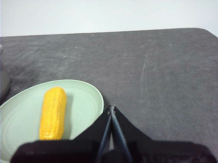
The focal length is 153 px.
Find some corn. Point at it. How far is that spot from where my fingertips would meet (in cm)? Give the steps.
Where the fingertips would meet: at (111, 110), depth: about 13.4 cm
Corn: at (52, 113), depth: about 25.3 cm
Ahead = object depth - fingertip depth = 25.3 - 13.4 = 11.9 cm
Right of the fingertips: about -9.6 cm
Down from the fingertips: about 2.8 cm
Distance = sqrt(ahead^2 + right^2 + down^2) = sqrt(11.9^2 + (-9.6)^2 + 2.8^2) = 15.5 cm
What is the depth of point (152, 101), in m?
0.317
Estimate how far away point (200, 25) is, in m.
0.717
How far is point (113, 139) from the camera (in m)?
0.112
